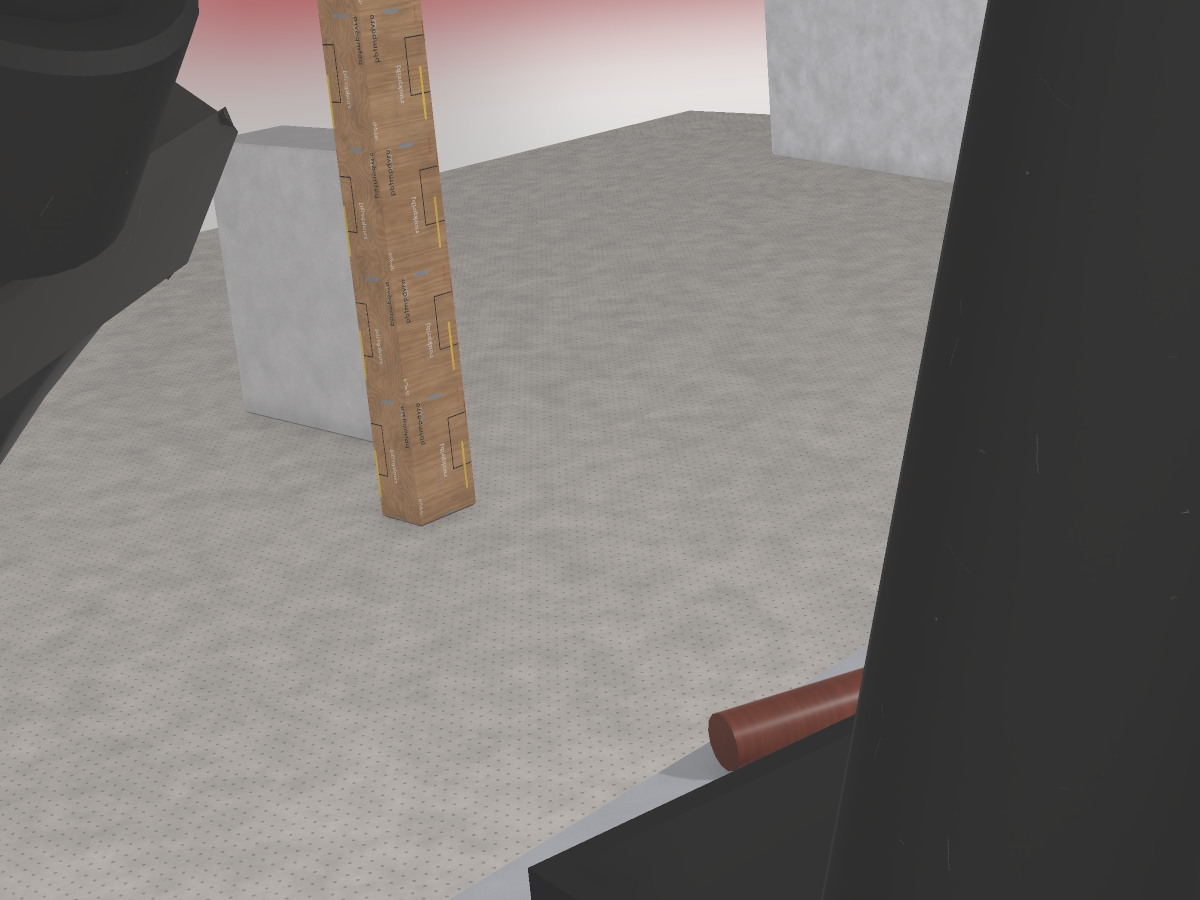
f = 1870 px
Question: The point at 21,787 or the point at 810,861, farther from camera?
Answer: point at 21,787

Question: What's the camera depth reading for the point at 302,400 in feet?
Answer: 11.0

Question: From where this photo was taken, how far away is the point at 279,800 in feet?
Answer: 6.7

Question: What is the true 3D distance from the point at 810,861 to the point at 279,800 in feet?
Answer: 5.2

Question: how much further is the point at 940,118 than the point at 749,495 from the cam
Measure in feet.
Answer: 7.1

